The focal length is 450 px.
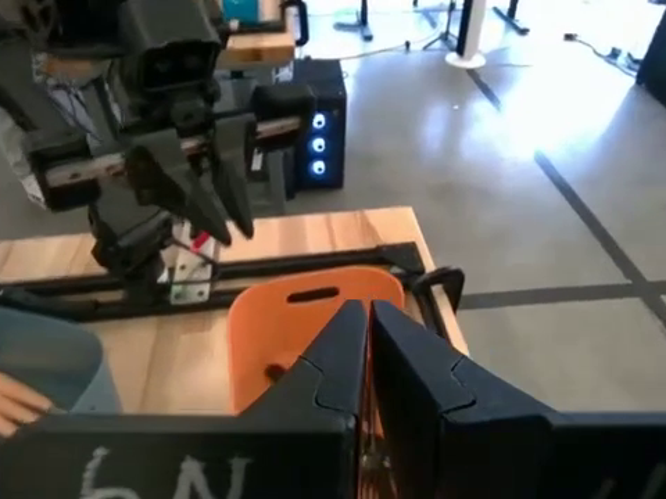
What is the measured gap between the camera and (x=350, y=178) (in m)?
2.404

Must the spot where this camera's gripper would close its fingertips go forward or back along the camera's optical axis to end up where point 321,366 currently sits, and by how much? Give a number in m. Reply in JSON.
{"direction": "back", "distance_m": 0.038}

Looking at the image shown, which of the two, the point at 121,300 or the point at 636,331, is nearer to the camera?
the point at 121,300

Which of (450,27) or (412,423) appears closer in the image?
(412,423)

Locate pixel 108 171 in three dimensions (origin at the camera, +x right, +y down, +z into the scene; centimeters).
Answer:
(-13.9, -4.9, 27.9)

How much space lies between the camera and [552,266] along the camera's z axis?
1878 mm

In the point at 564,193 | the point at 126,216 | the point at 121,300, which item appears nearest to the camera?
the point at 126,216

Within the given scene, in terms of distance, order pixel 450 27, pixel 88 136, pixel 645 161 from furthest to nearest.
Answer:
pixel 450 27 → pixel 645 161 → pixel 88 136

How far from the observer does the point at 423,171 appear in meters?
2.445

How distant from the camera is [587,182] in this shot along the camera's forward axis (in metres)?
2.348

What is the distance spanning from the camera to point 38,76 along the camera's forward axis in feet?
1.699

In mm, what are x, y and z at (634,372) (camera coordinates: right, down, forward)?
(1003, 408, 1493)

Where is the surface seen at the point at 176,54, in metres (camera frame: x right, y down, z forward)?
(-0.089, -0.111, 0.254)

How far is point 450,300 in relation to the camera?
63.6cm

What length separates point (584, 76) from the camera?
3.363m

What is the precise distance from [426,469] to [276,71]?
1560 millimetres

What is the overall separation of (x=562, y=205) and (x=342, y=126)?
1142 millimetres

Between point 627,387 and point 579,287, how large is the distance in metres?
0.447

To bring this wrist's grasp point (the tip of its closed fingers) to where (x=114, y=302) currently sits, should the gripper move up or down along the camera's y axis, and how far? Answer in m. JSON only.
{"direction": "down", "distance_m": 0.055}

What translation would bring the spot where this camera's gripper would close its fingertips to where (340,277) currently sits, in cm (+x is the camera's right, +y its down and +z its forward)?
(-0.2, 1.4, 40.2)

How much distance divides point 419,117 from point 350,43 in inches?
57.29

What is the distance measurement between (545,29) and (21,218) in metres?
4.458

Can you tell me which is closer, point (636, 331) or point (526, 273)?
point (636, 331)

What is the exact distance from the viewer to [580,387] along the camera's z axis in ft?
4.774

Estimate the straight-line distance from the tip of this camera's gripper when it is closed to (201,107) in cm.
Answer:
23.3

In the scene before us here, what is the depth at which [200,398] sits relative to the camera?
1.723 feet

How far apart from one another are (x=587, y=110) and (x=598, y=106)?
0.102 metres
